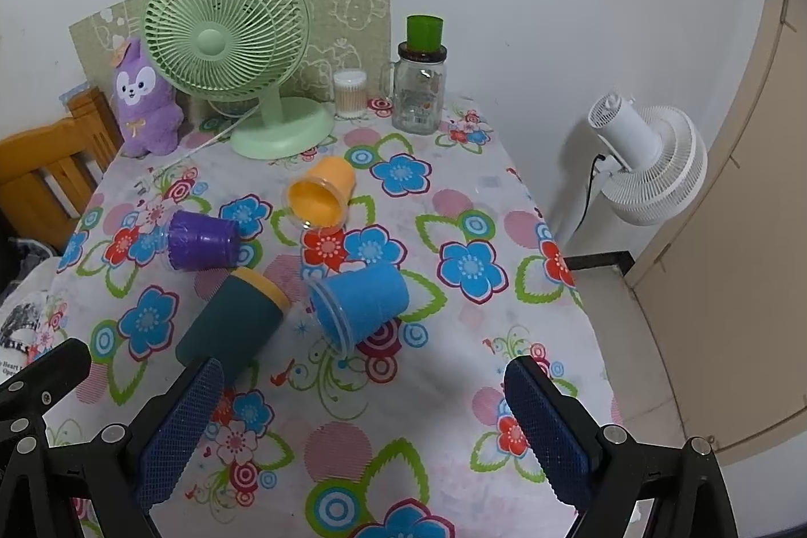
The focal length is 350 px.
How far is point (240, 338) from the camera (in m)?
0.29
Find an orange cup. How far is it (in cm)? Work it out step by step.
Location: (316, 197)
Edge pixels: (309, 228), (329, 156)
Size in the image = sqrt((329 - 309)^2 + (228 - 156)^2) = 75 px
Real size ≈ 9.2 cm
Distance = focal length * real size / size in the image = 350 * 9.2 / 75 = 42.9 cm
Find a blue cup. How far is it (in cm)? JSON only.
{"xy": [354, 303], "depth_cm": 28.9}
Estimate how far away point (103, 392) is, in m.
0.29
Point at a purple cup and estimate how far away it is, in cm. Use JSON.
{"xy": [201, 241], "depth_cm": 35.2}
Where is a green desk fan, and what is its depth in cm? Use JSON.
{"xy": [227, 14], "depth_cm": 29.5}
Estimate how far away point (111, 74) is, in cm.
48.7
